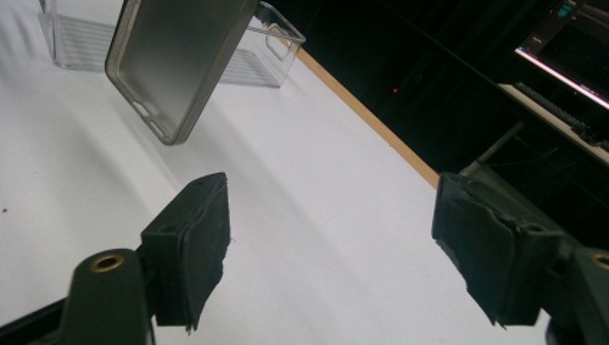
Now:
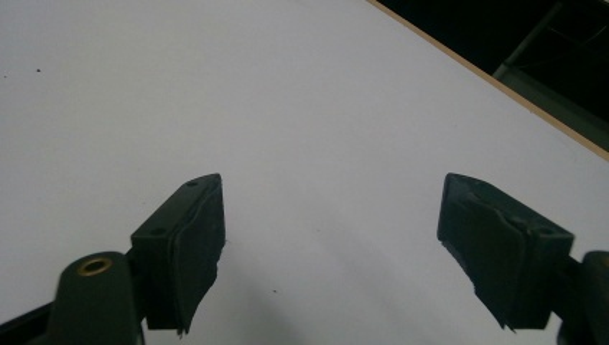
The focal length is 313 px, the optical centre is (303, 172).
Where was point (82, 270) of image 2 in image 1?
on the gripper
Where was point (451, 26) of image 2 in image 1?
[432, 117]
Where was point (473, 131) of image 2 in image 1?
[444, 281]
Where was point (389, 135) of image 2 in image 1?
[362, 291]
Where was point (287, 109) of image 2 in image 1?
[263, 258]
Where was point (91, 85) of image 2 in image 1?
[57, 225]
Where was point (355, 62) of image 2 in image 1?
[338, 192]
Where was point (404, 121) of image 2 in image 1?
[378, 270]
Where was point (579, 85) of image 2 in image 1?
[541, 190]
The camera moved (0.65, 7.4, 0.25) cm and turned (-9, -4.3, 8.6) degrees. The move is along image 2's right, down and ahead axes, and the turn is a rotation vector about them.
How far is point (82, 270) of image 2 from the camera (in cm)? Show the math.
Same point in image 1: it moves with the camera, so can't triangulate
Depth ≈ 5.9 cm
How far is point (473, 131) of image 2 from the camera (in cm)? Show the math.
Same point in image 1: (444, 281)
Lens distortion: small
Corrected for the turn = (444, 281) rotated by (9, 4.3, -8.6) degrees = (479, 208)
Shift in y = 208 - 131 = 77 px
Pixels from centre = 208 - 172 = 36 px
Depth = (focal length × move down - pixels from centre × move ahead) / shift = (313 × 7.4 - 36 × 0.25) / 77 = (2316.2 - 9) / 77 = 2307.2 / 77 = 30.0 cm
